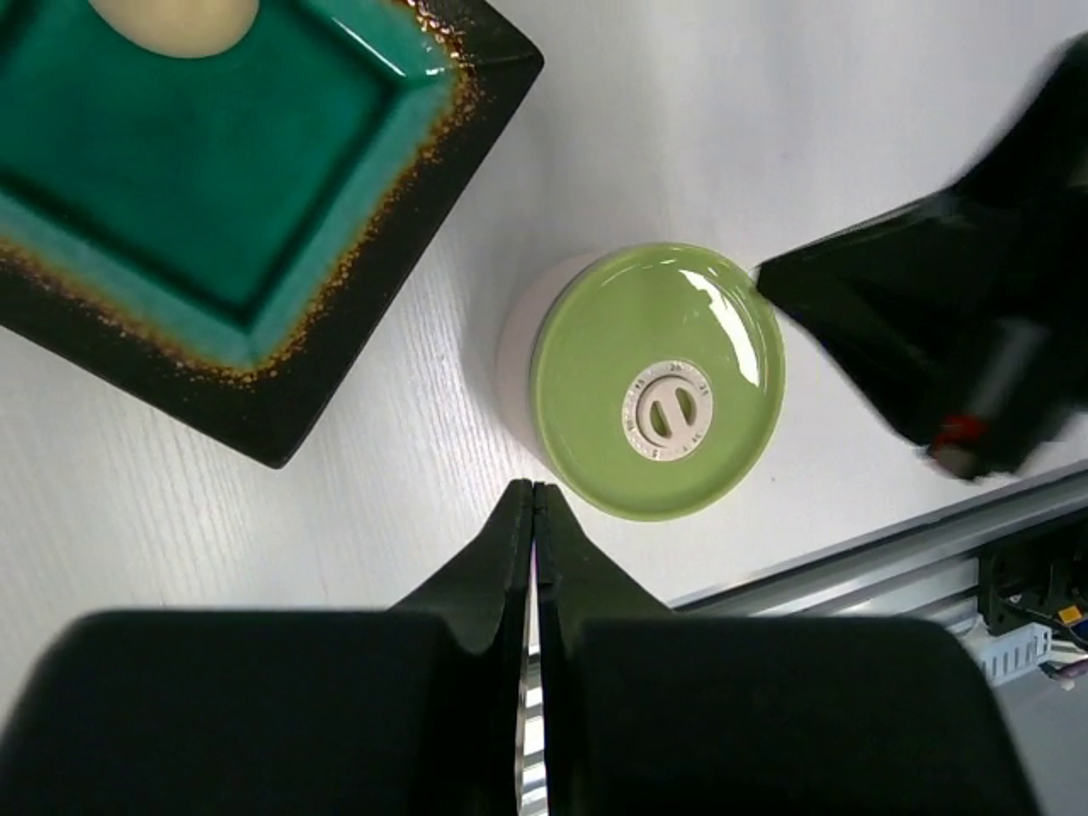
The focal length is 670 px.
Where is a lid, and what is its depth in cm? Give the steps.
Pixel: (658, 357)
Opposite edges: (657, 245), (657, 519)
Apparent span = 519 - 245 = 274 px
Actual span ≈ 11.2 cm
Distance from the camera = focal length × actual span / apparent span = 670 × 11.2 / 274 = 27.4 cm
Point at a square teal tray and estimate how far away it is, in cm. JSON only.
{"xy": [216, 220], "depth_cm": 26.3}
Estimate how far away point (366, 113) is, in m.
0.273
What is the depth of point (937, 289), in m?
0.167
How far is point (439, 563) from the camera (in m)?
0.330
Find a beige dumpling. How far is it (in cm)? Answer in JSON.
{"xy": [187, 29], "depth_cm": 22.5}
